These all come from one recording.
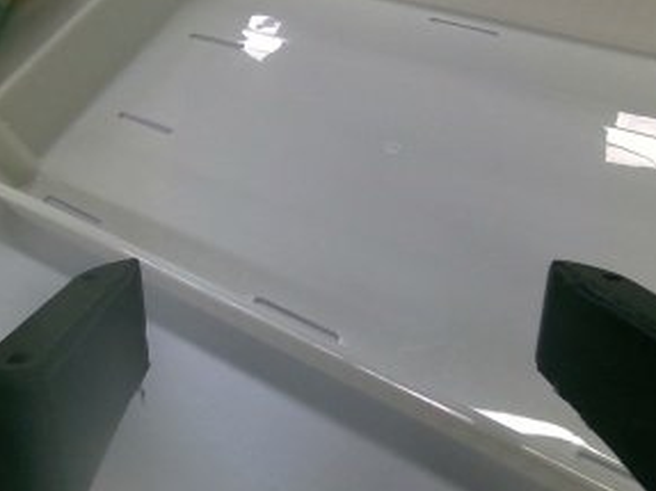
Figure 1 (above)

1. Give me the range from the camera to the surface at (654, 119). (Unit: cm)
approx. 22 cm
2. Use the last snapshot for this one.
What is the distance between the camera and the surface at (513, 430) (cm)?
approx. 16 cm
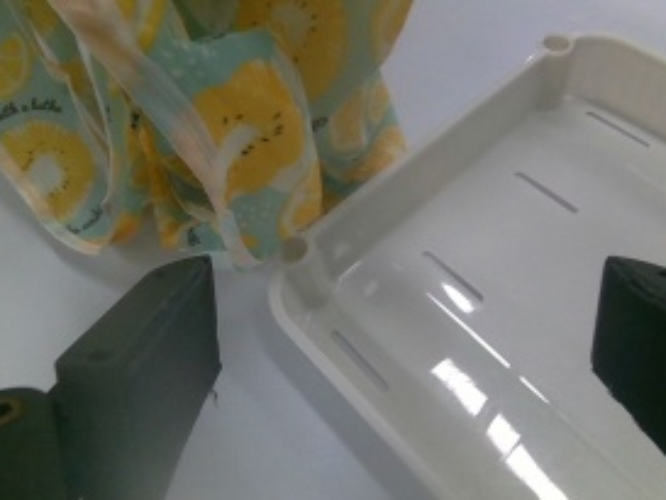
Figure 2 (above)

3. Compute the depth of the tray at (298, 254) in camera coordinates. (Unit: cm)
approx. 22 cm
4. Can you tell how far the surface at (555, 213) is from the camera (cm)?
approx. 24 cm
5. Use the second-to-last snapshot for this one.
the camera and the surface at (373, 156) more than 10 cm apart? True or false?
true
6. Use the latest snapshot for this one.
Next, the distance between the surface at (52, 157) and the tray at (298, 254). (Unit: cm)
approx. 13 cm
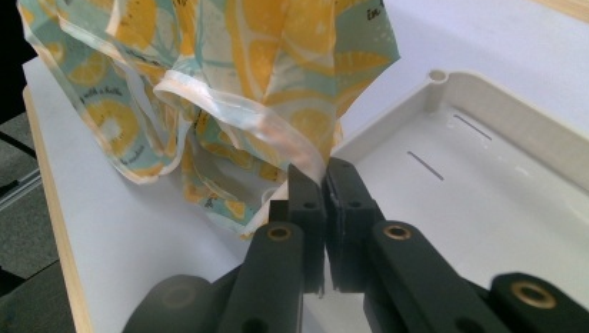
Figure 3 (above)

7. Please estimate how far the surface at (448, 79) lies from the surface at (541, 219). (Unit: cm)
approx. 12 cm
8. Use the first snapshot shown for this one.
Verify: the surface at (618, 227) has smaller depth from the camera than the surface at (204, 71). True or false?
true
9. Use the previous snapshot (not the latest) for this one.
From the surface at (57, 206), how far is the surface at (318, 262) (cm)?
approx. 13 cm
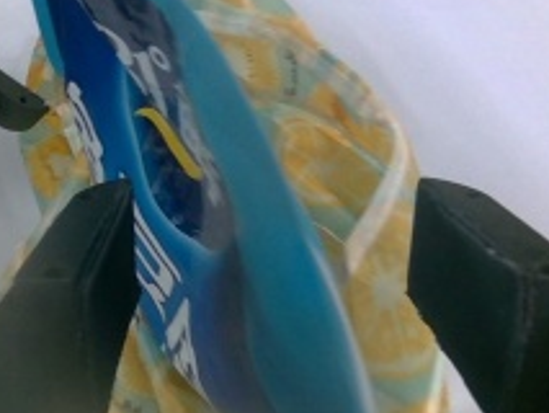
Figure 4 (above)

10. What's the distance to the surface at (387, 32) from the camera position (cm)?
approx. 37 cm
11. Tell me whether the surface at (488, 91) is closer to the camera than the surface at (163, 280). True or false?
false
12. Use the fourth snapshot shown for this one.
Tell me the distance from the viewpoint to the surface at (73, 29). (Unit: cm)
approx. 15 cm
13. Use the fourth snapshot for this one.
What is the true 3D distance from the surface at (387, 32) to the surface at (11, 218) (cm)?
approx. 27 cm
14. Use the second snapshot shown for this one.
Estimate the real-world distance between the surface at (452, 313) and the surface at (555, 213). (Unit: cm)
approx. 7 cm
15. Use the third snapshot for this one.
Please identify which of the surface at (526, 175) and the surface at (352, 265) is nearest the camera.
the surface at (352, 265)
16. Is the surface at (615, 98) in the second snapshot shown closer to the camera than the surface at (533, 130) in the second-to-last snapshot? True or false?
false
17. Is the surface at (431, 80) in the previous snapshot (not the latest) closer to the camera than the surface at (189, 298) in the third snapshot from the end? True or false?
false
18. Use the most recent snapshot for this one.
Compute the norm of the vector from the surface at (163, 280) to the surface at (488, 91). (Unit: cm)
approx. 28 cm
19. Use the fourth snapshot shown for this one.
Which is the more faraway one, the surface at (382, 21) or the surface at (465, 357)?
the surface at (382, 21)
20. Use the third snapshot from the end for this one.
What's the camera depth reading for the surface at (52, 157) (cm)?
approx. 25 cm
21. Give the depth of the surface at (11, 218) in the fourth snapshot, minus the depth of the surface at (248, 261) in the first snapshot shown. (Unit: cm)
13 cm
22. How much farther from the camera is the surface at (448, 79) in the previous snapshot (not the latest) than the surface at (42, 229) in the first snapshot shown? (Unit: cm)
3 cm
